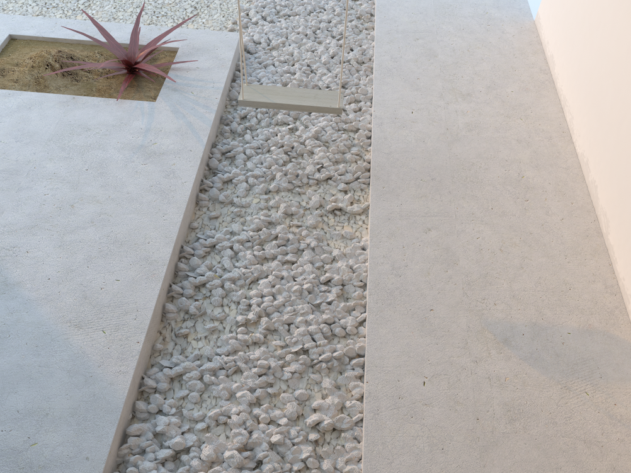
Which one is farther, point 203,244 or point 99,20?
point 99,20

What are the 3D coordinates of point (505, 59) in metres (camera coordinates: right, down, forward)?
(1.18, -1.09, 3.58)

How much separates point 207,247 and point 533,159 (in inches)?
68.3

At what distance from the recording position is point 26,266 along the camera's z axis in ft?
7.39

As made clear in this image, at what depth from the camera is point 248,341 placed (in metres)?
2.16

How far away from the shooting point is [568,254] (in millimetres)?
2492

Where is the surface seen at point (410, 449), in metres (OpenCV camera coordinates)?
(0.33, 0.73, 1.85)

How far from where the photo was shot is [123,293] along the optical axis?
2.18m

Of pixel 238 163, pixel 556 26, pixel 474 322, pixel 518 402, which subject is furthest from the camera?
pixel 556 26

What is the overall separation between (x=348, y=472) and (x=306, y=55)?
259 cm

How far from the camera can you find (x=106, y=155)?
2732 mm

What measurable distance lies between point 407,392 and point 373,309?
0.38 meters

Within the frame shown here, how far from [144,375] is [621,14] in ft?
8.71

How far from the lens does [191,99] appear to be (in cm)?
307

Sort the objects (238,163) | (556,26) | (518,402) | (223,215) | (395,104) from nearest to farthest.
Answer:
(518,402) → (223,215) → (238,163) → (395,104) → (556,26)

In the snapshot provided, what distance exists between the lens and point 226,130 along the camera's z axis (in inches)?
119

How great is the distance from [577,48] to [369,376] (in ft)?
7.42

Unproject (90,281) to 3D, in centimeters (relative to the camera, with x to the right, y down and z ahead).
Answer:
(-90, 18, 221)

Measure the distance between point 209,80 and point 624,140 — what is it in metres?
2.12

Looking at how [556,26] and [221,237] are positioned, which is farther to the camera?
[556,26]

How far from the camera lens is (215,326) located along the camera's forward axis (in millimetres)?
2192

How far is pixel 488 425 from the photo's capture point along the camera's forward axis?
1.92 metres

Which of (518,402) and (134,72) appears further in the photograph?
(134,72)
